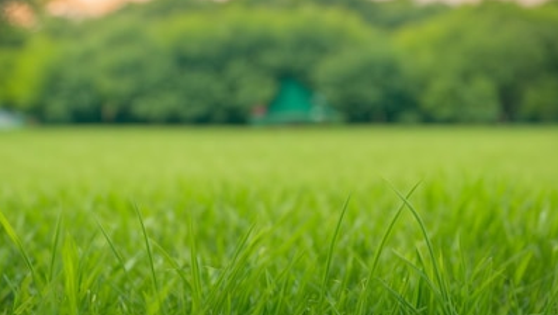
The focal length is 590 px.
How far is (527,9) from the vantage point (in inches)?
1593

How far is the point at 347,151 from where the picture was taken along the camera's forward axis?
10.4 meters

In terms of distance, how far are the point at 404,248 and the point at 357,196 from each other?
1250 mm

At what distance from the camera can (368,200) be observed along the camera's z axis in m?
2.94

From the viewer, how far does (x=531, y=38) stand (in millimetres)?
35427

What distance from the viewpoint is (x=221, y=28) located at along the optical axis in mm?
33740

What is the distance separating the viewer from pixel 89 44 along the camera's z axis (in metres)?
33.0

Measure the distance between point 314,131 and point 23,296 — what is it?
70.4 feet

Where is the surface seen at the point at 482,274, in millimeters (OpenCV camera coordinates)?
(471, 274, 1400)

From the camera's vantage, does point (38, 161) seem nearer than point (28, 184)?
No

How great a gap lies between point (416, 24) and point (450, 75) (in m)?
23.5

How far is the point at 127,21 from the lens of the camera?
35.5 metres

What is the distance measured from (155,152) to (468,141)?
8135 mm

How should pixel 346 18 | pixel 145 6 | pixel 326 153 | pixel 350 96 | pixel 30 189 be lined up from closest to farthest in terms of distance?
pixel 30 189 < pixel 326 153 < pixel 350 96 < pixel 346 18 < pixel 145 6

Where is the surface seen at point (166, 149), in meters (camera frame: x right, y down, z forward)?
(-2.12, -0.15, 10.97)

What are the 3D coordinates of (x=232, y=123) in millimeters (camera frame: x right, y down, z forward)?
(-2580, -1892, 32526)

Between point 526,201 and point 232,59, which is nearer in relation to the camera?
point 526,201

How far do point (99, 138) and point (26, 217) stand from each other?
1431 centimetres

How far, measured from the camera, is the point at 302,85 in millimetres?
33532

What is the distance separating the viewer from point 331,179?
4.90 meters

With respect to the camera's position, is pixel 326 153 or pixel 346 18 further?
pixel 346 18

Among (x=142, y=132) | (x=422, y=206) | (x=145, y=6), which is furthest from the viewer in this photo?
(x=145, y=6)

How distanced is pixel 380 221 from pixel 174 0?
6093 centimetres
